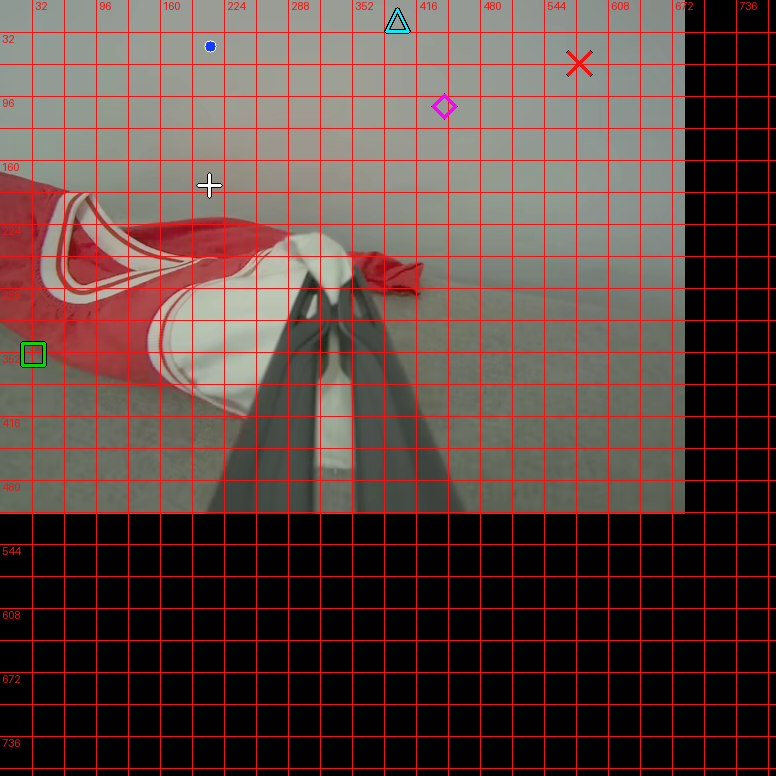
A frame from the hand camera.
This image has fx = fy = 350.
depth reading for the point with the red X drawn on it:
290 mm.
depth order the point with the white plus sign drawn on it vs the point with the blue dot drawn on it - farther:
The point with the white plus sign drawn on it.
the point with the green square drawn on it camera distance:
245 mm.
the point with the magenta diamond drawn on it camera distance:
339 mm.
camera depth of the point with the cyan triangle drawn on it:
298 mm.
